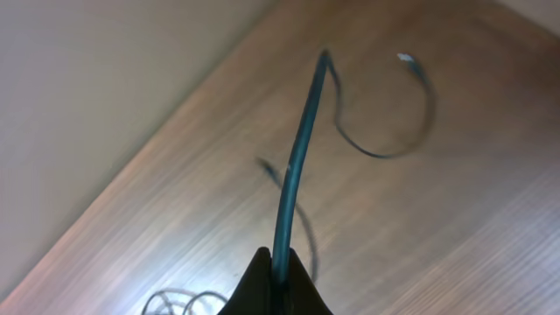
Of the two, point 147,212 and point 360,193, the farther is point 147,212.
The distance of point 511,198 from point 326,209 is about 24.9 cm.
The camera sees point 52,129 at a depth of 44.5 cm.
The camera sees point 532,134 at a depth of 38.3 cm.
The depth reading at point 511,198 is 37.8 cm.
